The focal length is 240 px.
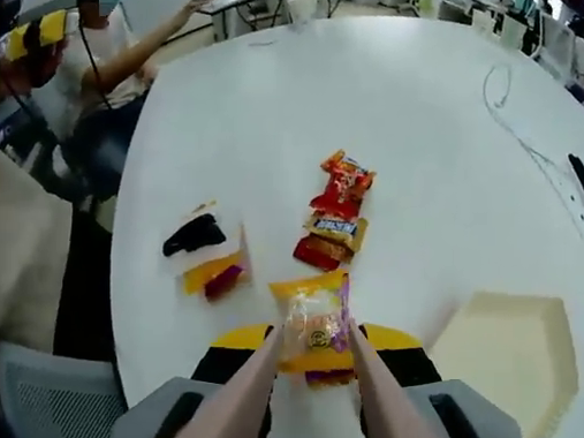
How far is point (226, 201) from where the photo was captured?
238 millimetres

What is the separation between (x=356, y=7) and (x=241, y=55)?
398.3 cm

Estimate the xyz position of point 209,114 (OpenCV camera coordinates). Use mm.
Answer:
(-124, -150, 319)

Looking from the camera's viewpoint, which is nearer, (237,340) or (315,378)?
(237,340)

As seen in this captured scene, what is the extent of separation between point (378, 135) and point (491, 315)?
0.220m

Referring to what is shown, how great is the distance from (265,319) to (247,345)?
0.099 metres

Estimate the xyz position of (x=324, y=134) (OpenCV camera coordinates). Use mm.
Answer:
(35, -96, 263)

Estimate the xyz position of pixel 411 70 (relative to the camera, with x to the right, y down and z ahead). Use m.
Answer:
(0.196, -0.251, 0.319)

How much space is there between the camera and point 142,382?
0.161 meters

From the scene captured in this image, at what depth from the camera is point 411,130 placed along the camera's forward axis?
25.0cm

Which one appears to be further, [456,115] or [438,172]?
[456,115]

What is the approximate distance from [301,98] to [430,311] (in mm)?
295

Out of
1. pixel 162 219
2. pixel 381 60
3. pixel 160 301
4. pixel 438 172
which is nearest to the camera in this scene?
pixel 160 301

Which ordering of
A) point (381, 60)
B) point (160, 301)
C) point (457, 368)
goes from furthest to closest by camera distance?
point (381, 60) → point (160, 301) → point (457, 368)

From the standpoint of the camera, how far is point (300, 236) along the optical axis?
20.8cm

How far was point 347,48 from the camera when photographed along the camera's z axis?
1.232 ft

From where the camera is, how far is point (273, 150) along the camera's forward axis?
0.262 meters

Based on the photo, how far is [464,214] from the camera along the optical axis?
191mm

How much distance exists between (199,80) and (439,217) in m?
0.456

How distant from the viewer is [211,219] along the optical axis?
0.176 m

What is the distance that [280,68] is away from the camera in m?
0.359

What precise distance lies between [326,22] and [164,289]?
2.219ft
